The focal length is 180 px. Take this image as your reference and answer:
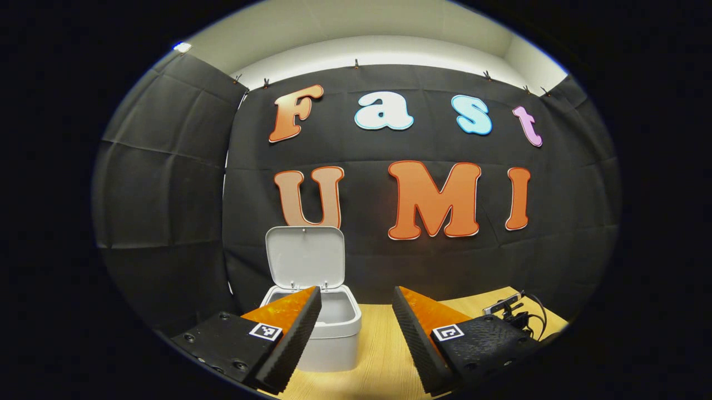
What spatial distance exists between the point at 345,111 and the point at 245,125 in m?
0.61

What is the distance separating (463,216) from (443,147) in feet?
1.09

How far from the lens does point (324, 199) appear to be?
0.72 meters

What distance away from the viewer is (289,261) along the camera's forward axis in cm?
45.4

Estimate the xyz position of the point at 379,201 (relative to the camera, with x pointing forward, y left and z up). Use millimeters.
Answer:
(693, -93, 2)

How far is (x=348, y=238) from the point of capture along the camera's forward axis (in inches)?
28.35

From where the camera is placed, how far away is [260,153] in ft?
2.68

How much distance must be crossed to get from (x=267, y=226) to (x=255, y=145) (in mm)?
507

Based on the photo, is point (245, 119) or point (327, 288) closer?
point (327, 288)

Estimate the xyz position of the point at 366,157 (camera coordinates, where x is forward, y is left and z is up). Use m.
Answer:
(0.705, -0.045, 0.208)

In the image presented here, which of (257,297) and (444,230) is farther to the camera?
(257,297)

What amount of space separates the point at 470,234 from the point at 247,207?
3.422ft

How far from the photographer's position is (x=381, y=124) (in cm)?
70.8

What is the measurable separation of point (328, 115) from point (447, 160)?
0.59m

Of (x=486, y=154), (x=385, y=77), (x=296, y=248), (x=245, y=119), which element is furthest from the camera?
(x=245, y=119)

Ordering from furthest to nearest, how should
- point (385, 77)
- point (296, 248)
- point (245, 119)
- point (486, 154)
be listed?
point (245, 119) → point (385, 77) → point (486, 154) → point (296, 248)

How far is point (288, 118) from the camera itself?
0.81 metres

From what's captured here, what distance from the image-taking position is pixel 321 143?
75.7cm

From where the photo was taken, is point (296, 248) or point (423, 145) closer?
point (296, 248)

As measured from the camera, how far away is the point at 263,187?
80.9cm

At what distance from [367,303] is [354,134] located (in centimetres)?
90.2

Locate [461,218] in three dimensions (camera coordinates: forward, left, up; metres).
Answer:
(0.630, -0.429, -0.075)

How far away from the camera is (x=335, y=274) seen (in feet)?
1.60
